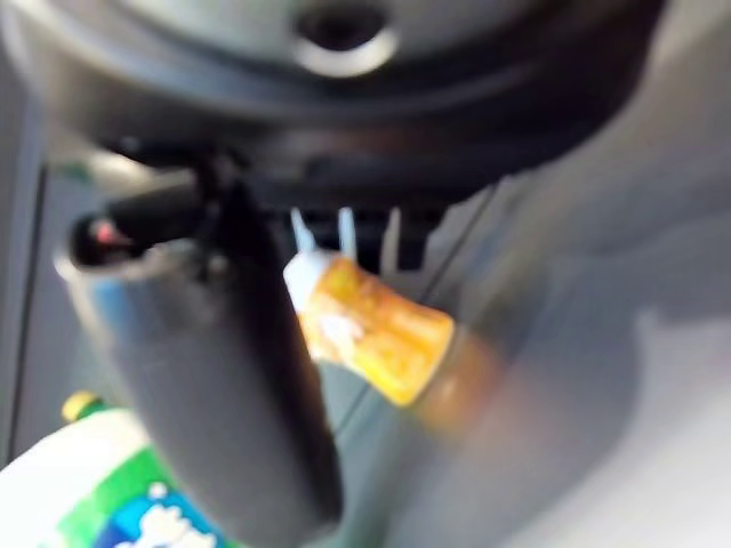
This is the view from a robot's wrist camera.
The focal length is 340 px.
Q: which is deeper pixel (530, 346) or pixel (594, 421)
a) pixel (530, 346) b) pixel (594, 421)
A: a) pixel (530, 346)
Q: I'd like to know how much farther pixel (572, 298) is than pixel (241, 434) from where the camera is.
a) 1.5 inches b) 3.2 inches
A: a) 1.5 inches
Q: If I drew a straight line from pixel (530, 346) to pixel (597, 363), how long would it be?
a) 0.6 inches b) 1.2 inches
A: b) 1.2 inches
Q: Would you say pixel (597, 363) sits under 2 inches away from the camera?
a) Yes b) No
A: b) No
Q: Depth to pixel (404, 236), please.
a) 3.5 inches b) 5.3 inches
A: b) 5.3 inches
